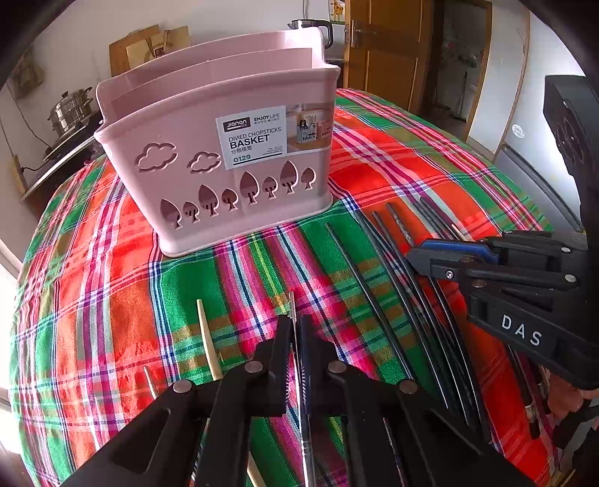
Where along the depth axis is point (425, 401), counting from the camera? 0.055 meters.
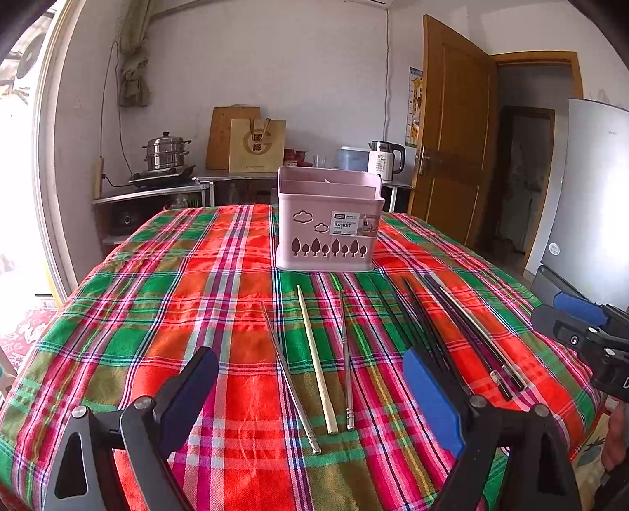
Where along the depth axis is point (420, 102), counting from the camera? 1.269 meters.
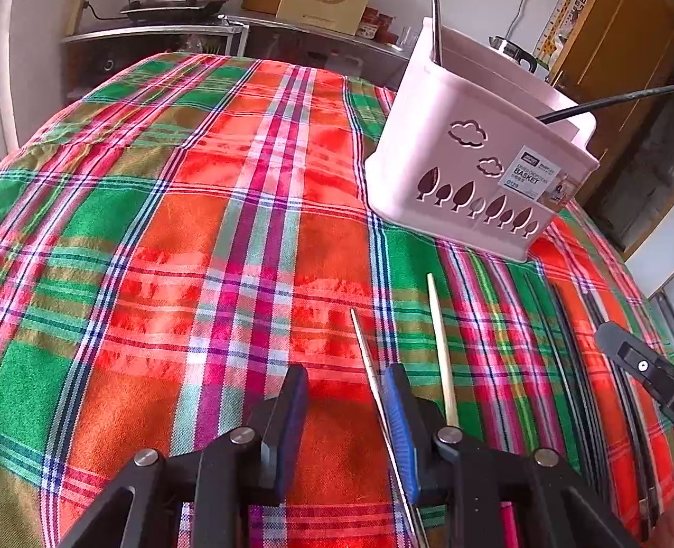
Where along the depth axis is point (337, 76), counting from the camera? 0.437 meters.
